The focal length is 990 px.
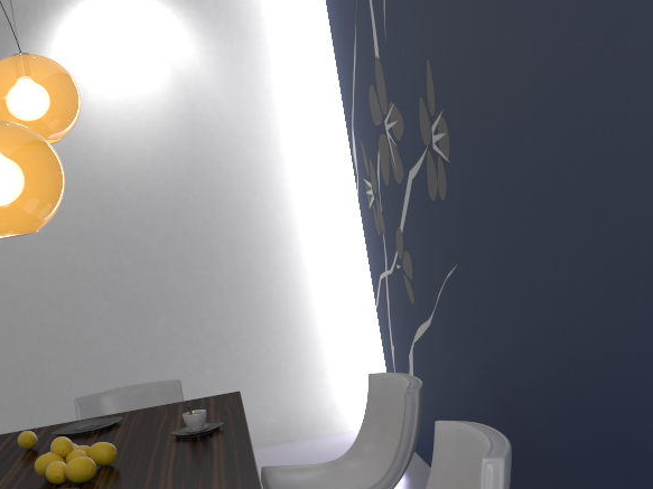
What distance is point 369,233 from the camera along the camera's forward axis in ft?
20.1

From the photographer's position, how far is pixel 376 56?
4999 mm

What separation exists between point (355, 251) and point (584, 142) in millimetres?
4120

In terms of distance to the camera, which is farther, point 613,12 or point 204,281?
point 204,281

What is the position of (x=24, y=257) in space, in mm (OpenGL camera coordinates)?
(-1957, -87, -6390)

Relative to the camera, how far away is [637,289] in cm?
240

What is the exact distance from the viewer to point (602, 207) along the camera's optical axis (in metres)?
2.53

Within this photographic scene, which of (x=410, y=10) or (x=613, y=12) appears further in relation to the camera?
(x=410, y=10)

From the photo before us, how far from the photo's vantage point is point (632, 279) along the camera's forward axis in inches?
95.2

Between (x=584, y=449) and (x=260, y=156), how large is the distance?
3997 mm

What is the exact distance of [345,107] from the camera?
623 centimetres

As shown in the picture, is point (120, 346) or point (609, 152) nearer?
point (609, 152)

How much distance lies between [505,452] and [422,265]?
2.34 m

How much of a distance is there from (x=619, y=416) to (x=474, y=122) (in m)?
1.27

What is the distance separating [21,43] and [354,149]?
2.26 m

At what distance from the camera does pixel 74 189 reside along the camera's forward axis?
6426 mm

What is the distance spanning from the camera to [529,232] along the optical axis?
3120 mm

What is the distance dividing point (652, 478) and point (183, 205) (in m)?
4.47

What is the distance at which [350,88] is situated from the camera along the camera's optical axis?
234 inches

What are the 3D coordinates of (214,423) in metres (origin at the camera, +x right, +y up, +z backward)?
(-0.39, -0.62, -3.43)

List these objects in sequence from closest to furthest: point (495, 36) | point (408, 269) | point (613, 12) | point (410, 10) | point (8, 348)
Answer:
point (613, 12) < point (495, 36) < point (410, 10) < point (408, 269) < point (8, 348)

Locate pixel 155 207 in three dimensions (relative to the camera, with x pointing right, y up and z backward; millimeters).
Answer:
(-1123, 242, -6489)

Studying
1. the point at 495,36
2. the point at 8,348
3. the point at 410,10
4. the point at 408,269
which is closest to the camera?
the point at 495,36
